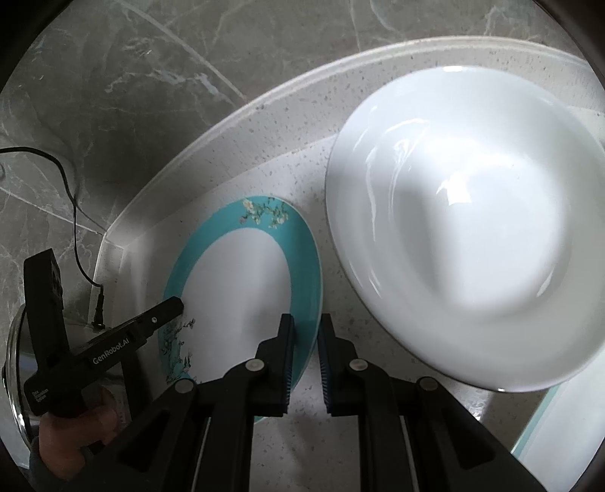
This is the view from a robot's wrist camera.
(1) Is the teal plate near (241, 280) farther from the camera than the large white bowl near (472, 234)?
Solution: Yep.
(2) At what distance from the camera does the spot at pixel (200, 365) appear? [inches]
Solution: ~6.7 inches.
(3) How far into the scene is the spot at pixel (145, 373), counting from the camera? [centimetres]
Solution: ~23.9 centimetres.
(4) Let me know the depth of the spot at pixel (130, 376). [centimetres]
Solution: ~21.5 centimetres.
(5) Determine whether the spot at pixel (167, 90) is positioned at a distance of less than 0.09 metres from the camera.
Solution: Nope.
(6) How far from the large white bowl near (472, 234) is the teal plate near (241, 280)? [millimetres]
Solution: ~166 millimetres.
